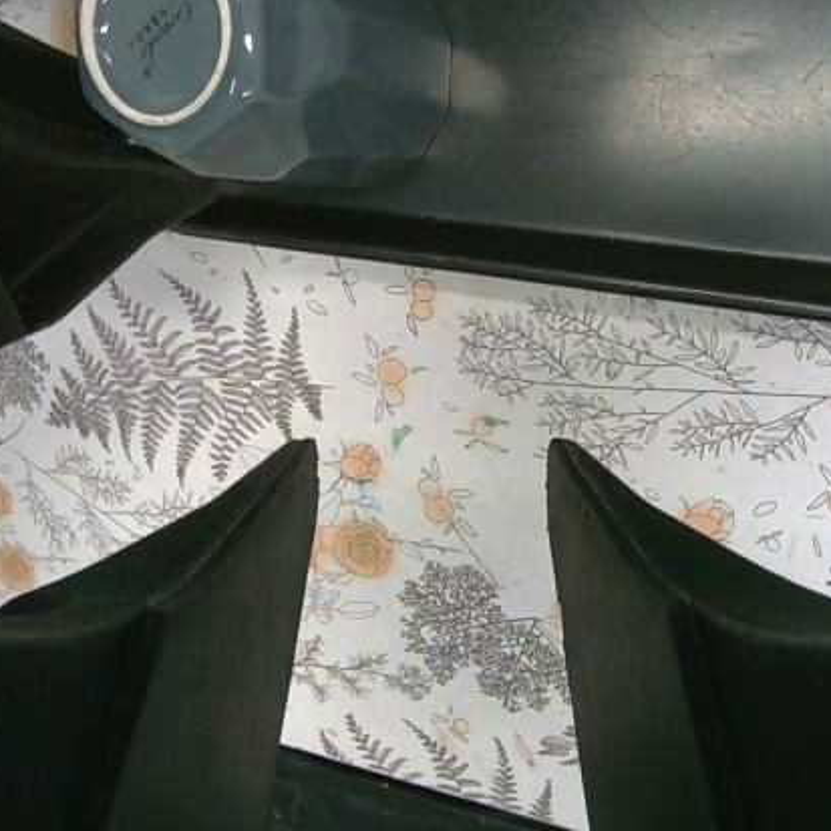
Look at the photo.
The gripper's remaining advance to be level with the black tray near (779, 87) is 5.8 in.
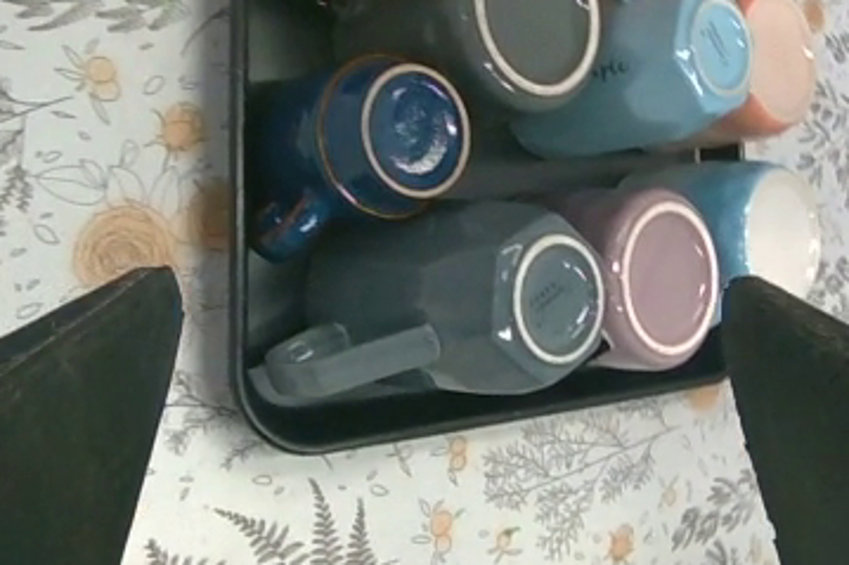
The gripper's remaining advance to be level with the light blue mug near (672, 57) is 8.6 in.
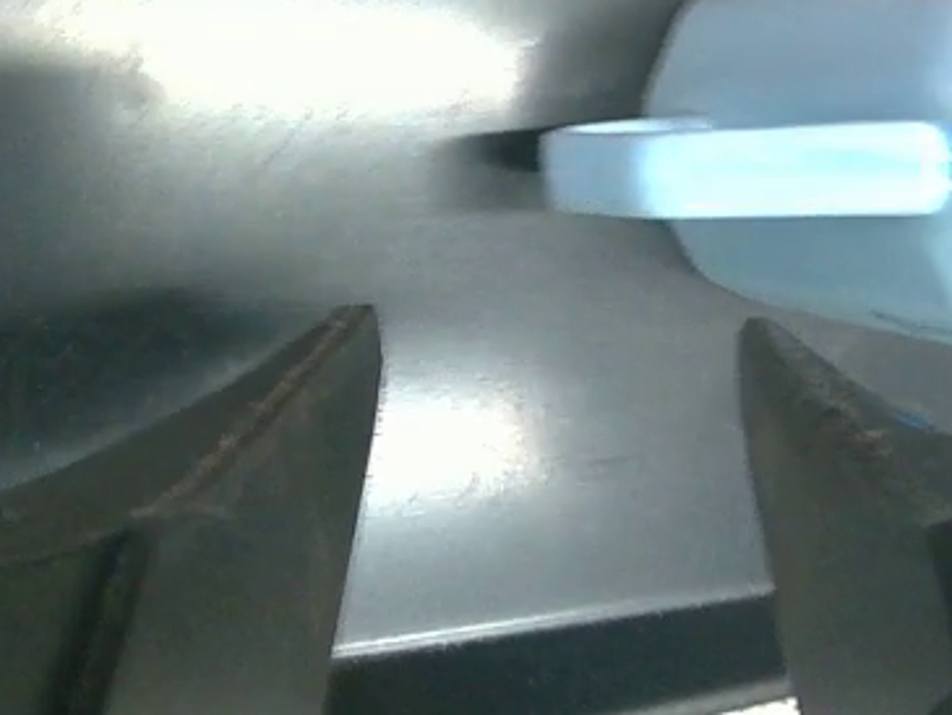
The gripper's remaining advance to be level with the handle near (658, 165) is 1.3 in.
